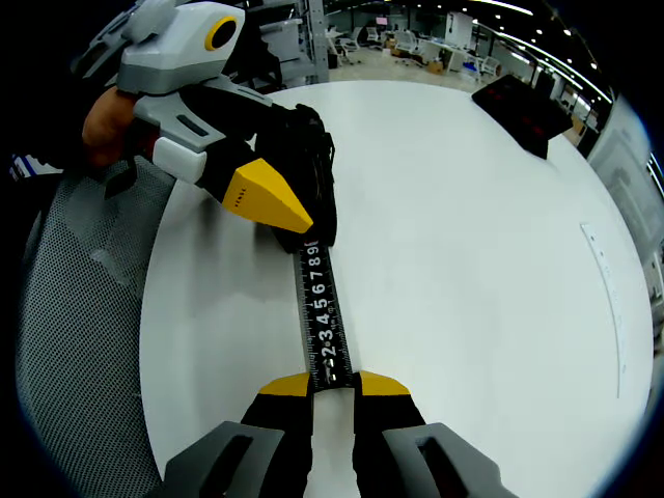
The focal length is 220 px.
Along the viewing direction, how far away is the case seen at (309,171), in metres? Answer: 0.134 m or so.
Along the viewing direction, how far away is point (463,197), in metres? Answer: 0.181 m or so.
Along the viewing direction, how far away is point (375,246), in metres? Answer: 0.163 m or so.
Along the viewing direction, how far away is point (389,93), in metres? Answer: 0.323 m or so.
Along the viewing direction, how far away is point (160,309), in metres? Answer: 0.149 m or so.
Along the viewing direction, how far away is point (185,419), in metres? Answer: 0.109 m or so.
